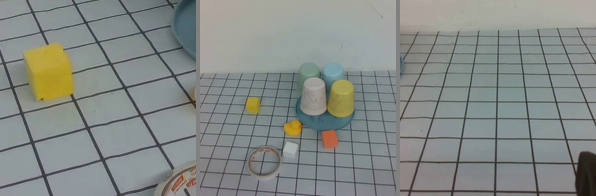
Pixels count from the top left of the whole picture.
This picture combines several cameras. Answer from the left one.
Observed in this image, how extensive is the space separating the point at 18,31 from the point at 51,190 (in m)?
0.233

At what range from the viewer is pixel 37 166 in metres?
0.480

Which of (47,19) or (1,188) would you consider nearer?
(1,188)

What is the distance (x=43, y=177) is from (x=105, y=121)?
0.266 feet

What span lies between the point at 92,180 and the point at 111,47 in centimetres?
18.4

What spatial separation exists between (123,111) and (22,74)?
0.367ft

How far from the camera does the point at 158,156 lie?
484 mm

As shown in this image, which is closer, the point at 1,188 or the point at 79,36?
the point at 1,188

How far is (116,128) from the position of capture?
20.14 inches

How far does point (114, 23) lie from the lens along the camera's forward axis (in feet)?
2.113

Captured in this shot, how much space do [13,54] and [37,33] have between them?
42 millimetres

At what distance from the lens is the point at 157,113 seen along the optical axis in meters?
0.526

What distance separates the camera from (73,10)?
26.29 inches

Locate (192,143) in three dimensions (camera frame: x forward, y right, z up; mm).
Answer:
(494, 77, -37)

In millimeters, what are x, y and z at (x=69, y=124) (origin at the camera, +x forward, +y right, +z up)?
(519, -24, -23)

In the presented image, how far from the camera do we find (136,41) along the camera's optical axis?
2.018ft

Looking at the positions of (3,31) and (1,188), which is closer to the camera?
(1,188)

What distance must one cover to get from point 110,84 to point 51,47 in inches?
2.53

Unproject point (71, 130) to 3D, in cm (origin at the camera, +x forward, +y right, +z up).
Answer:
(51.3, -2.2, -2.8)

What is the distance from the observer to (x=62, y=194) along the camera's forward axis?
0.456 m

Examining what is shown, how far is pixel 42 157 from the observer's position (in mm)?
488
